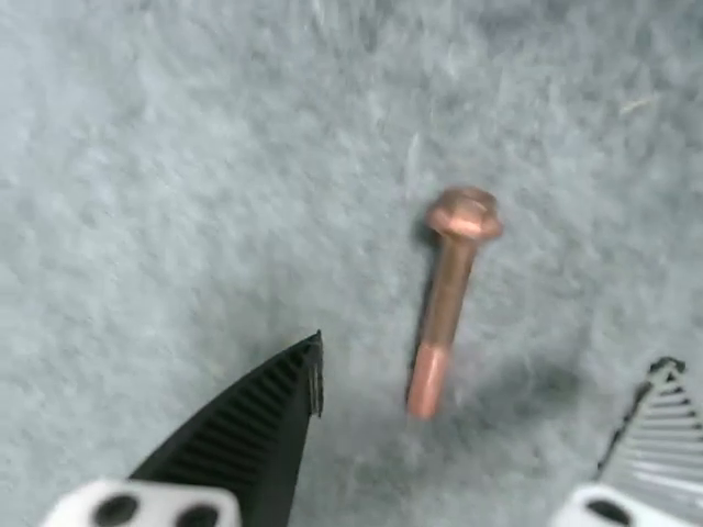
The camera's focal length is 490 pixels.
nearer the camera, the spot at pixel [445, 225] or the spot at pixel [243, 430] = The spot at pixel [243, 430].
more distant: the spot at pixel [672, 147] or the spot at pixel [10, 505] = The spot at pixel [10, 505].
the spot at pixel [669, 172] observed depth = 0.12 m.
the spot at pixel [515, 33] range from camera = 0.13 m.
the spot at pixel [423, 417] to the spot at pixel [515, 33] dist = 0.12 m.
camera range to the spot at pixel [423, 417] = 0.17 m.
measured distance the spot at pixel [672, 147] to the spot at pixel [10, 505] = 0.37 m.
